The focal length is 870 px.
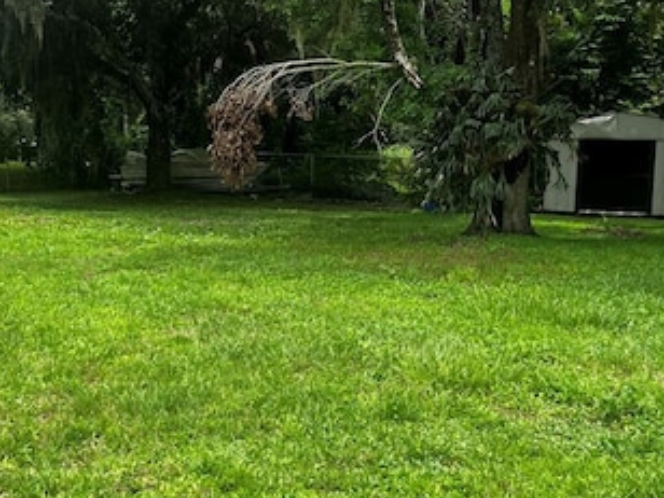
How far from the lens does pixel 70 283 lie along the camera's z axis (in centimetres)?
651

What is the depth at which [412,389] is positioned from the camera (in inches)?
148

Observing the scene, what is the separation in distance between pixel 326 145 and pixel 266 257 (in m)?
12.3

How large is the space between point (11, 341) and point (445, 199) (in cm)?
655

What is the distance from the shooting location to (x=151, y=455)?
301 cm

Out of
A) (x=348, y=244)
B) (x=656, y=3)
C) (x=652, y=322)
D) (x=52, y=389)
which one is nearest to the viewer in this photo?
(x=52, y=389)

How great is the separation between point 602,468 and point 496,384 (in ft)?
3.29

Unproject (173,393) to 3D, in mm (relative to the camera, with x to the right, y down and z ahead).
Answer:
(-678, 620, 3699)

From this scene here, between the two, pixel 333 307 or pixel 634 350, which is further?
pixel 333 307

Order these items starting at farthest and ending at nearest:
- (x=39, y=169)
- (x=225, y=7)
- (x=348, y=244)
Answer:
(x=39, y=169)
(x=225, y=7)
(x=348, y=244)

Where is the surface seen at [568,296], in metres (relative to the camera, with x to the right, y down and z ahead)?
(1.62, 0.33, 5.90)

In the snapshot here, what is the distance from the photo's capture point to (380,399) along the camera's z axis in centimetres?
358

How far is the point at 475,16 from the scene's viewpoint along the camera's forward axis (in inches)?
431

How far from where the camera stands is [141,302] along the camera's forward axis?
5.73 metres

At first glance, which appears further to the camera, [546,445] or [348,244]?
[348,244]

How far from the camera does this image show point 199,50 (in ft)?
60.7

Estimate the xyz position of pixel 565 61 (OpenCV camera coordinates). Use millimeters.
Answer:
(4978, -3973, 18593)

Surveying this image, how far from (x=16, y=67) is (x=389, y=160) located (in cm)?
765

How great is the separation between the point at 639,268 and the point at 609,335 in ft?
9.72

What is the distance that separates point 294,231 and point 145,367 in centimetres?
721

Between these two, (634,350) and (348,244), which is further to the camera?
(348,244)

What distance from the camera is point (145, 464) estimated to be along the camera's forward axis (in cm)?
294

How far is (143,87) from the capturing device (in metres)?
18.5
